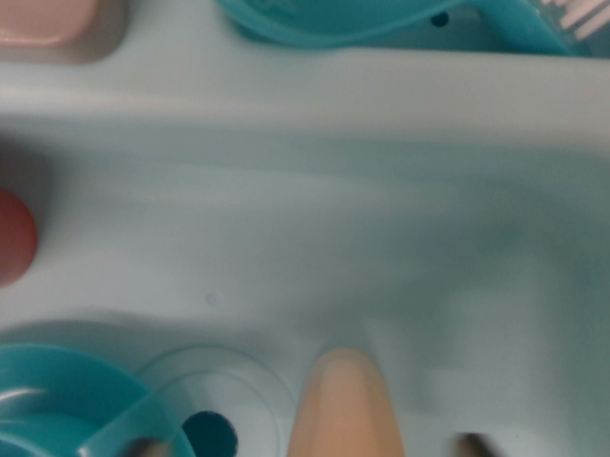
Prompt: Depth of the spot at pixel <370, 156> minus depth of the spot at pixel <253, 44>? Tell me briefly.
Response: The gap is 2.6 cm.

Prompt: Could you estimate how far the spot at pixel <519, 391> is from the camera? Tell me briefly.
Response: About 18.2 cm.

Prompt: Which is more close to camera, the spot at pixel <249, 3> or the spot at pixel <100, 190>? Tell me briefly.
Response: That would be the spot at pixel <249, 3>.

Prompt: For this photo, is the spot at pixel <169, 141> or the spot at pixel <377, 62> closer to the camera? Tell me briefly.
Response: It's the spot at pixel <377, 62>.

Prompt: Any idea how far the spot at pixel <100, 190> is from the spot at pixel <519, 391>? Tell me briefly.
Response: The distance is about 13.4 cm.

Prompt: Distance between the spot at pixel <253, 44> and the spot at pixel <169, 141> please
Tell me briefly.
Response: Roughly 3.7 cm.

